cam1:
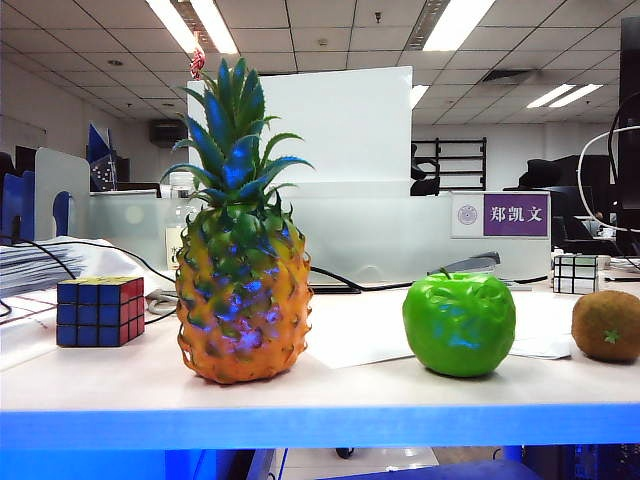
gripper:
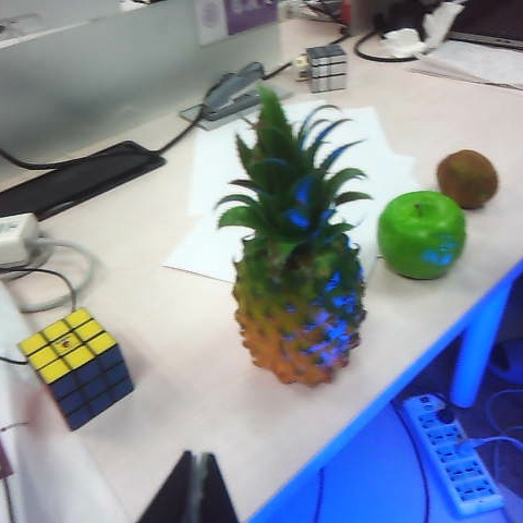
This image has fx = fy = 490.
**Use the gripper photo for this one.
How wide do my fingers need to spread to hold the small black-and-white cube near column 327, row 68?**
Around 7.0 centimeters

